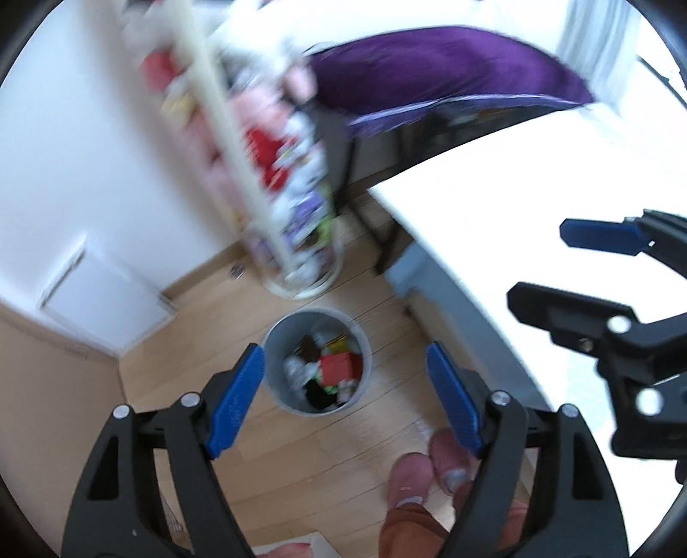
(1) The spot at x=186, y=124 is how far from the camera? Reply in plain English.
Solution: The camera is 310 mm from the spot at x=186, y=124.
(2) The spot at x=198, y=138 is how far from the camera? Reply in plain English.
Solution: The camera is 336 mm from the spot at x=198, y=138.
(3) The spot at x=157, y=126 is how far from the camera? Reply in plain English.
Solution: The camera is 425 mm from the spot at x=157, y=126.
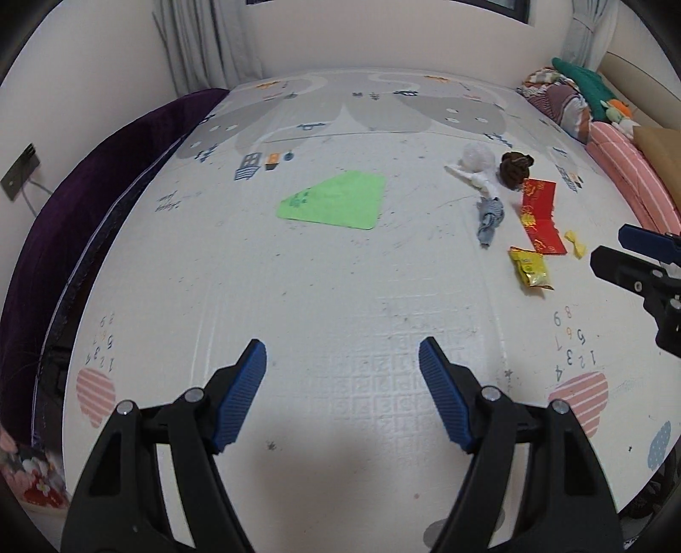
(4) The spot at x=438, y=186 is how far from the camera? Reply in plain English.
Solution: The camera is 449 mm from the spot at x=438, y=186.
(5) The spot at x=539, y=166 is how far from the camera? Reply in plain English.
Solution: The camera is 493 mm from the spot at x=539, y=166.
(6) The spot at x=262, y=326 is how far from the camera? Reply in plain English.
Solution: The camera is 331 mm from the spot at x=262, y=326.
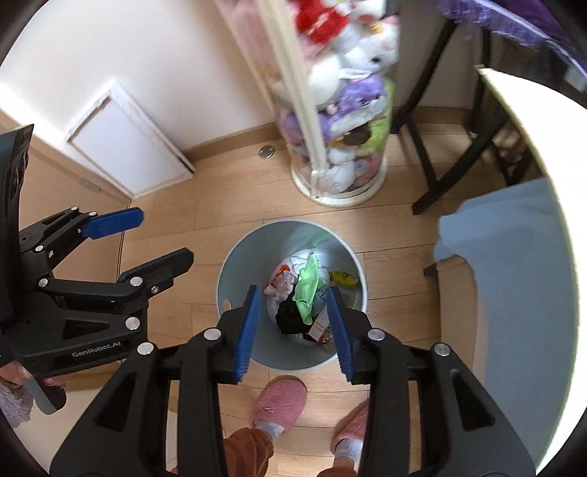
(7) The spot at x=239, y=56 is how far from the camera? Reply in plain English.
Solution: The camera is 429 mm from the spot at x=239, y=56.
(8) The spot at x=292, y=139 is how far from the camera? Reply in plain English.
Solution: The camera is 437 mm from the spot at x=292, y=139.
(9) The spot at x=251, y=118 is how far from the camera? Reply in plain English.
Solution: The camera is 660 mm from the spot at x=251, y=118.
